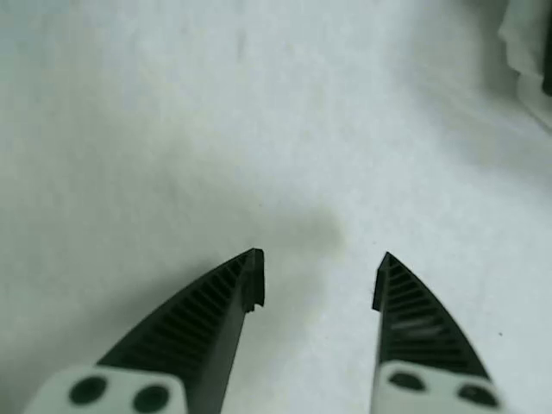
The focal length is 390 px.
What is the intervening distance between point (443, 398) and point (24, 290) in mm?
125

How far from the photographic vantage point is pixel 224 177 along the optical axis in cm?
13.8

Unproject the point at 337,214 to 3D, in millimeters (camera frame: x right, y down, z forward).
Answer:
(20, 3, 144)

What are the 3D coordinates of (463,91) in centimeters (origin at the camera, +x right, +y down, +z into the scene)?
(7.2, -4.6, 15.7)

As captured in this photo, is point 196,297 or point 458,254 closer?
point 196,297

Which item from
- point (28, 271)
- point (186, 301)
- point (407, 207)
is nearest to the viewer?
point (186, 301)

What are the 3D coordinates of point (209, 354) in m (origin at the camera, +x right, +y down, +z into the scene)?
(-0.017, 0.033, 0.087)

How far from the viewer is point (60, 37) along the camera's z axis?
5.22 inches

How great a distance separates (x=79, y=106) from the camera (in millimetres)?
132

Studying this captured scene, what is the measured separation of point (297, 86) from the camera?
0.478ft

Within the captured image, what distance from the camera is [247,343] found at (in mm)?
135

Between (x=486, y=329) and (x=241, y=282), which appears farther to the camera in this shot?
(x=486, y=329)

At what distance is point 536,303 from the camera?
155 millimetres

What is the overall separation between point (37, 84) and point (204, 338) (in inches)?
4.08

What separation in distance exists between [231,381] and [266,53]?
0.117m

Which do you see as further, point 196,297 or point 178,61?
point 178,61

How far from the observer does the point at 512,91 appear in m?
0.160

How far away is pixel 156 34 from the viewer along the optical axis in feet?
0.454

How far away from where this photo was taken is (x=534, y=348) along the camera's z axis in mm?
153

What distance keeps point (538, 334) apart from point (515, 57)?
0.108 meters

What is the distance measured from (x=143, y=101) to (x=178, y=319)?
7.9 centimetres

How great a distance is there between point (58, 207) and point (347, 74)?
0.370 ft

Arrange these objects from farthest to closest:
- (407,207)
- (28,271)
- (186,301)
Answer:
(407,207)
(28,271)
(186,301)
